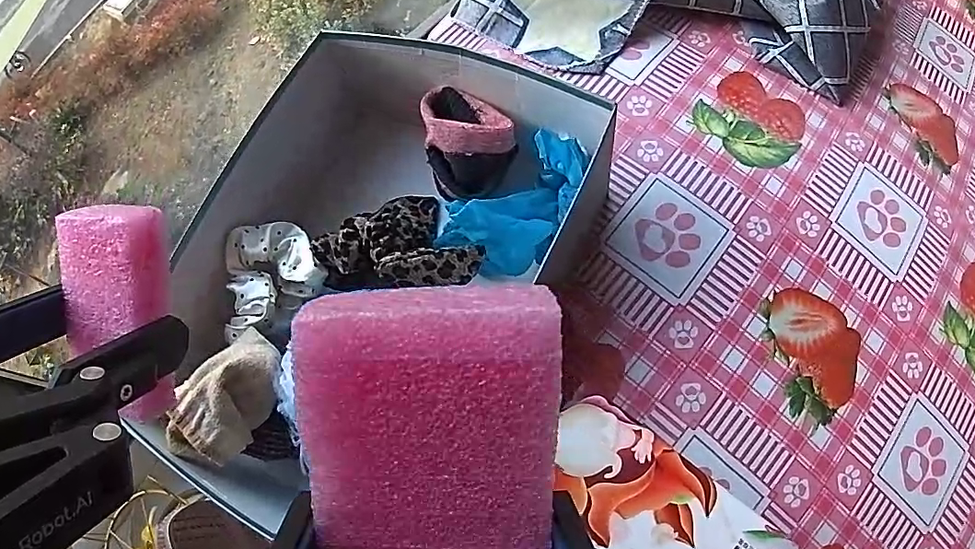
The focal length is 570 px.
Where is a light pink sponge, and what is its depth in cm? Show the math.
Pixel: (424, 392)
Endpoints: (310, 464), (553, 456)
Size in the image = sqrt((553 - 310)^2 + (464 - 456)^2) = 243 px
Real size ≈ 4.4 cm
Distance = focal length * real size / size in the image = 570 * 4.4 / 243 = 10.3 cm
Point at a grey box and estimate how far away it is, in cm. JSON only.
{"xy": [332, 147], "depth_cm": 40.5}
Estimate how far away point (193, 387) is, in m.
0.294
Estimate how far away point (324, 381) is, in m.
0.098
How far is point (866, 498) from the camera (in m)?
0.279
